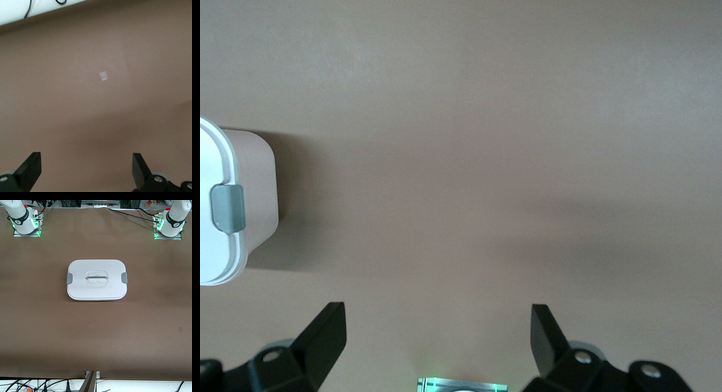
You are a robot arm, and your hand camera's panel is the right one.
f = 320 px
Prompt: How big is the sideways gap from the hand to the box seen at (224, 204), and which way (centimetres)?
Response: left by 30.2

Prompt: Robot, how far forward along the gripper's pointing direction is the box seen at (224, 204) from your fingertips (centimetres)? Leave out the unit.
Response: 25.5

